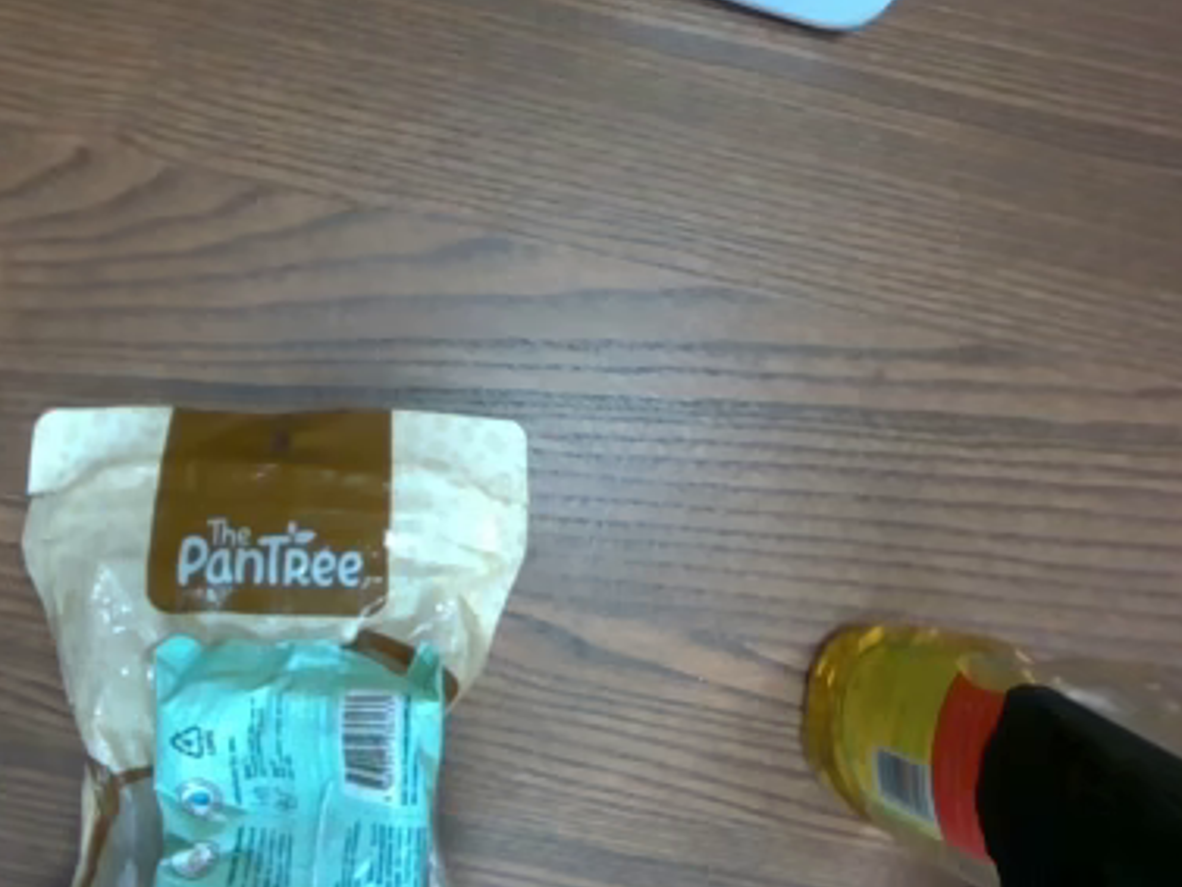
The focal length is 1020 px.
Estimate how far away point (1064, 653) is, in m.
0.352
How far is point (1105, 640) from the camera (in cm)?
35.4
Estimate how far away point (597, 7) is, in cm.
37.2
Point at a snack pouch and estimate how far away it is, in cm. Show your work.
Position in the image: (274, 553)
Opposite edges: (64, 673), (478, 673)
Span in pixels = 478 − 64 = 414 px
Actual span ≈ 11.9 cm
Depth = focal length × actual span ÷ span in pixels = 1020 × 11.9 ÷ 414 = 29.3 cm
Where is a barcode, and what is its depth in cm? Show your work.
Position in the image: (371, 716)
Opposite edges: (371, 694), (371, 791)
Span in pixels = 791 − 694 = 97 px
Actual span ≈ 2.5 cm
Depth = focal length × actual span ÷ span in pixels = 1020 × 2.5 ÷ 97 = 26.3 cm
